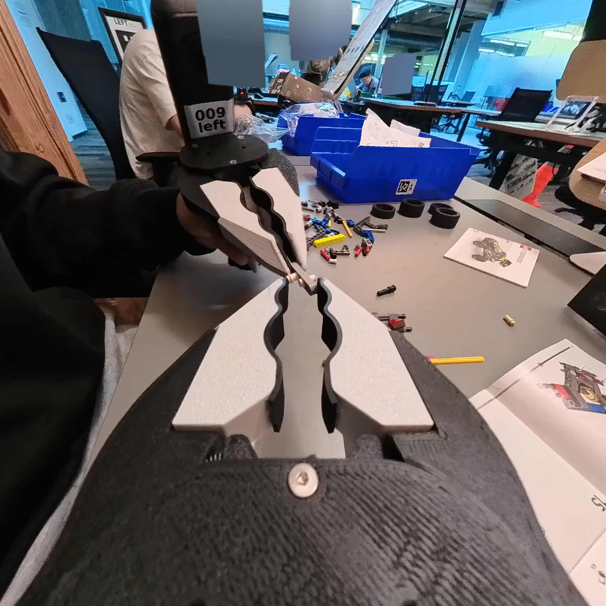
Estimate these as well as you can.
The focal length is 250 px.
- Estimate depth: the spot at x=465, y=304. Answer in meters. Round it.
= 0.29
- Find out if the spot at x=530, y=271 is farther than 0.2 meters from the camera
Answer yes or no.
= yes
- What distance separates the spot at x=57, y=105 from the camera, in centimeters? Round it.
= 335
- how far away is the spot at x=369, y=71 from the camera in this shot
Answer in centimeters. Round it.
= 393
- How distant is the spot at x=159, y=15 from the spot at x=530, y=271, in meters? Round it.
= 0.46
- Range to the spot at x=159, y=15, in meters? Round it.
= 0.14
